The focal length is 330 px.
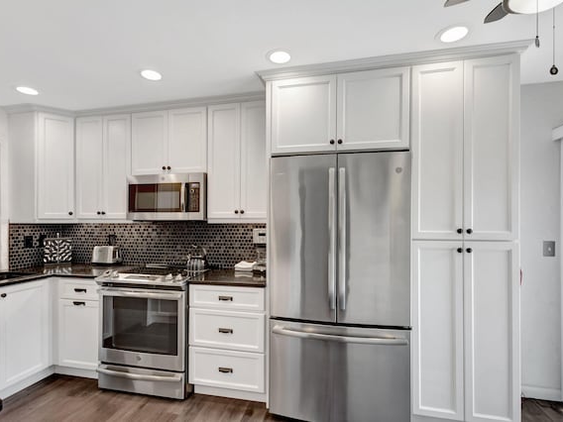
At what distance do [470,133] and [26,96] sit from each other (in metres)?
3.58

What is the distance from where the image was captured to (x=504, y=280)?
6.76 feet

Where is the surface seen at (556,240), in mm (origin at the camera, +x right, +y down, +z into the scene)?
(2150, 229, 2591)

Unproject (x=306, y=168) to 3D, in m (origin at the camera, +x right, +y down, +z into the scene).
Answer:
(0.17, -0.29, 2.27)

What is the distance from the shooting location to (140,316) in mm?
2645

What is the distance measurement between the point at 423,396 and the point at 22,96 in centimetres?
397

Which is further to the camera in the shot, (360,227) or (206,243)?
(206,243)

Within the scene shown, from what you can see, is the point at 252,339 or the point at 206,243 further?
the point at 206,243

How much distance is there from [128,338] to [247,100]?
226 cm

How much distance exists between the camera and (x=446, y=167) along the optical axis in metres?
2.13

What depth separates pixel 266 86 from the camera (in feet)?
8.02

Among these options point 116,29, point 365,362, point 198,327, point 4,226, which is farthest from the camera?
point 4,226

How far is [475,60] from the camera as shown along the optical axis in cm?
209

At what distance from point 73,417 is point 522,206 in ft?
12.2

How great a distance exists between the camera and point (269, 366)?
2.34 metres

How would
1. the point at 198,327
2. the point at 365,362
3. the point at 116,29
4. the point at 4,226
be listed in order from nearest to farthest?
1. the point at 116,29
2. the point at 365,362
3. the point at 198,327
4. the point at 4,226

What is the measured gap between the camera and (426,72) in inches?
84.7

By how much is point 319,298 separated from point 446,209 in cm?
102

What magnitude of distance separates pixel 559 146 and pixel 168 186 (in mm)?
3216

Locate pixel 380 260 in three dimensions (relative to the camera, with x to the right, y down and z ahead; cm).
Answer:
(65, 32, 215)

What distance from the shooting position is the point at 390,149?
2.19 m

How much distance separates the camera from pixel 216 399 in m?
2.54

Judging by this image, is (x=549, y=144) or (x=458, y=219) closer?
(x=458, y=219)
